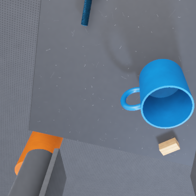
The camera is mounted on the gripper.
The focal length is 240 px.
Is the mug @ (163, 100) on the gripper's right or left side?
Right.

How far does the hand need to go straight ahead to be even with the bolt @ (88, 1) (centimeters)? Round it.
About 32 centimeters along the axis.

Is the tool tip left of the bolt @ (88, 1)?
no

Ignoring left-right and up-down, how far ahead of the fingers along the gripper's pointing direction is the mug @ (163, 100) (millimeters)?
Something like 325 millimeters.

